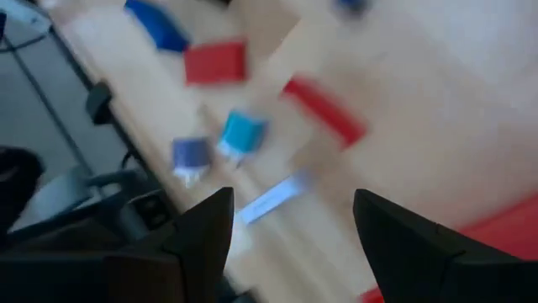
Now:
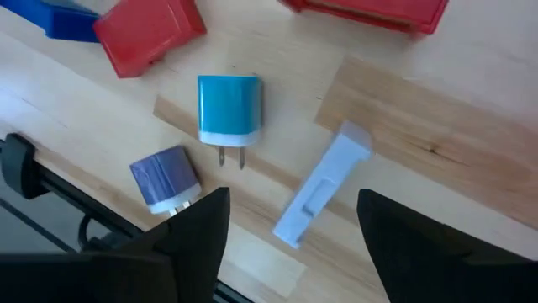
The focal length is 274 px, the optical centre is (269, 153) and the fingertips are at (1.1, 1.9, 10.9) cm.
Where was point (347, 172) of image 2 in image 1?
[283, 200]
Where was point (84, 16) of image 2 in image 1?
[180, 39]
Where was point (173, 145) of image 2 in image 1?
[202, 135]
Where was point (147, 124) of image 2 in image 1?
[190, 116]
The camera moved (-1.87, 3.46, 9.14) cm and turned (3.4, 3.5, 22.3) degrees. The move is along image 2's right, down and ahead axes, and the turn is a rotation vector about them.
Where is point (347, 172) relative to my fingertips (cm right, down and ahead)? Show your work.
Match in image 1: (283, 200)
Lens distortion: small
With the camera's turn undone = (283, 200) rotated by (-3.4, -3.5, -22.3) degrees = (287, 211)
Disparity in x = 287 - 347 = -60 px
Pixels from centre = 287 - 269 = 18 px
Depth = (focal length * move right - pixels from centre * move ahead) / disparity = (274 * (-1.87) - 18 * 9.14) / (-60) = (-512.38 - 164.52) / (-60) = -676.9 / (-60) = 11.3 cm
Right of the camera = (x - centre x) * depth / focal length = (347 - 269) * 11.3 / 274 = 3.2 cm
Down from the camera = (y - centre y) * depth / focal length = (172 - 153) * 11.3 / 274 = 0.8 cm
Offset = (right, down, depth) - fingertips = (3.2, 0.8, 11.3) - (1.1, 1.9, 10.9) = (2.1, -1.1, 0.4) cm
Between the fingers? maybe
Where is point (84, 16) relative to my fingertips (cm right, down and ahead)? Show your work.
Match in image 1: (180, 39)
Lens distortion: small
With the camera's turn undone = (180, 39) rotated by (-3.4, -3.5, -22.3) degrees = (129, 100)
Disparity in y = 100 - 16 = 84 px
Pixels from centre = 100 - 153 = -53 px
Depth = (focal length * move down - pixels from centre * move ahead) / disparity = (274 * 3.46 - (-53) * 9.14) / 84 = (948.04 - (-484.42)) / 84 = 1432.46 / 84 = 17.1 cm
Right of the camera ~ -11.7 cm
Down from the camera ~ -8.7 cm
Offset = (right, down, depth) - fingertips = (-11.7, -8.7, 17.1) - (1.1, 1.9, 10.9) = (-12.8, -10.6, 6.2) cm
Between the fingers? no
